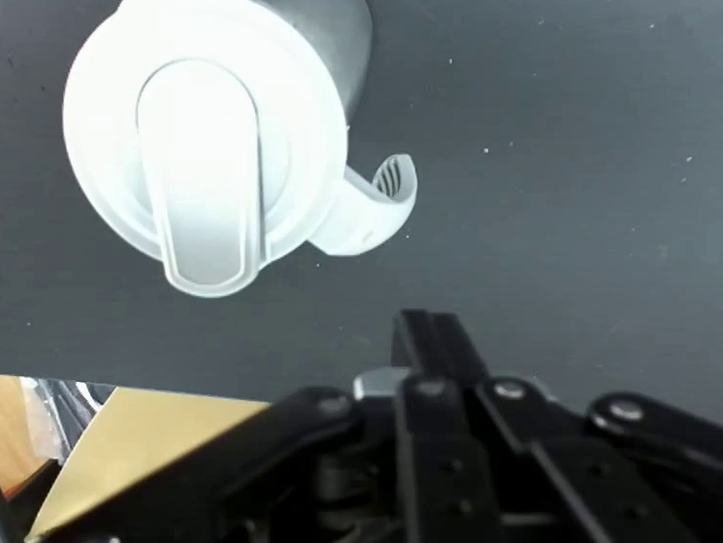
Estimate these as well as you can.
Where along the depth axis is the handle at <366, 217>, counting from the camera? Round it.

25 cm

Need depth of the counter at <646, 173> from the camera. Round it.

46 cm

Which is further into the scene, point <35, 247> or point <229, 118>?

point <35, 247>

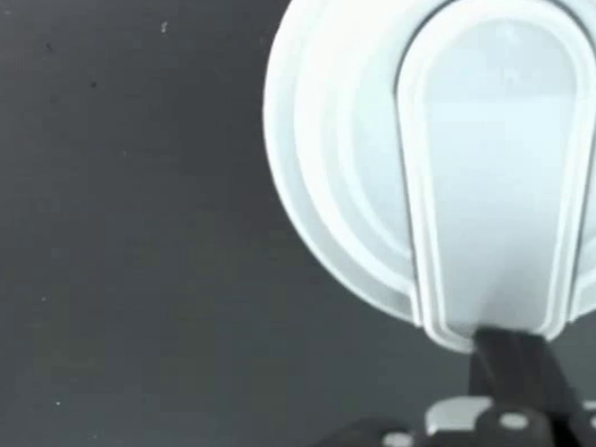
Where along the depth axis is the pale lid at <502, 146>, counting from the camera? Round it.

15 cm

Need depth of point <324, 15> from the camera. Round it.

15 cm

